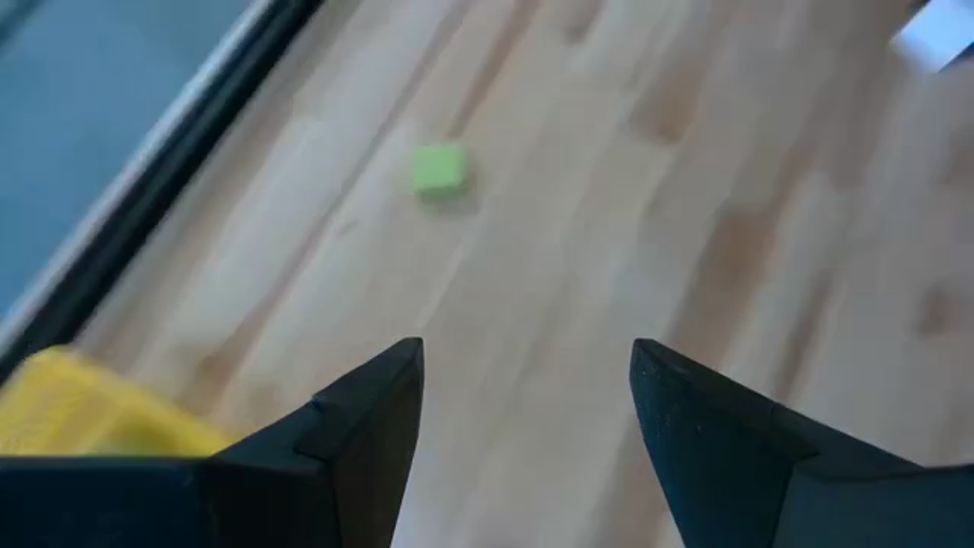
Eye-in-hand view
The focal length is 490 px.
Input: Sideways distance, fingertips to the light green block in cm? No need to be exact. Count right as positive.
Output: -4
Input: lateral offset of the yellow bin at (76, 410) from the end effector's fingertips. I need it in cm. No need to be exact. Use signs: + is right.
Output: -24
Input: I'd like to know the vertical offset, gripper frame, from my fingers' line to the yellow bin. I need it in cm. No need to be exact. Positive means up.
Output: -11
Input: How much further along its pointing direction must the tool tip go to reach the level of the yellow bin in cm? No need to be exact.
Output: 13
